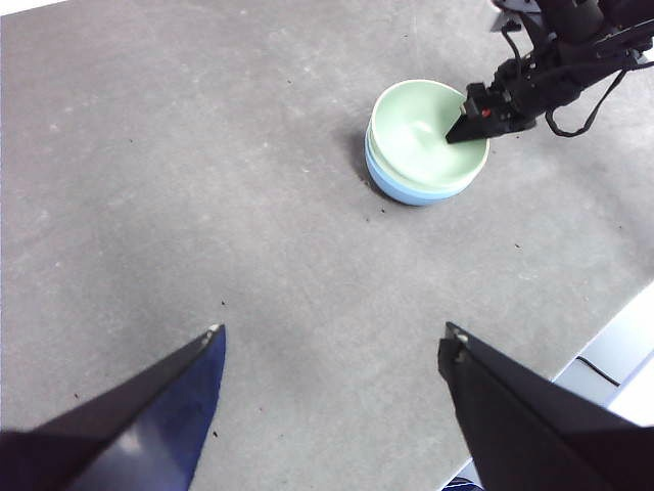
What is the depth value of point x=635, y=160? 689 mm, roughly.
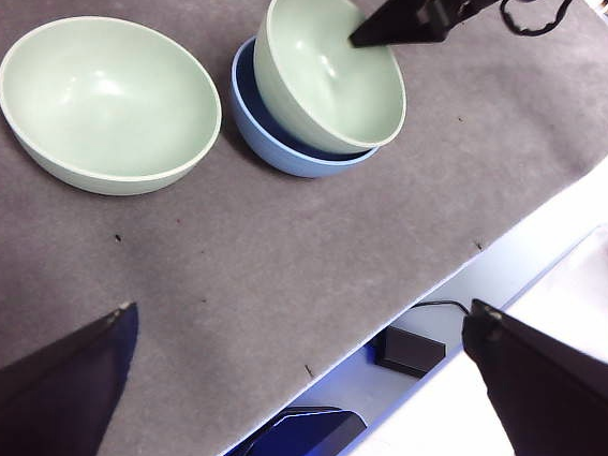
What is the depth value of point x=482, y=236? 480 mm, roughly.
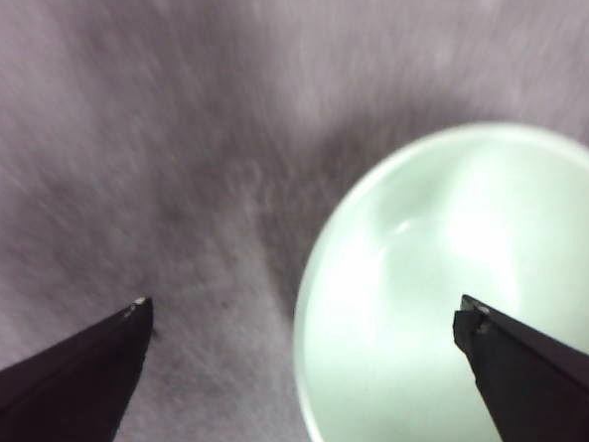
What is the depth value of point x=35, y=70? 187 mm, roughly.
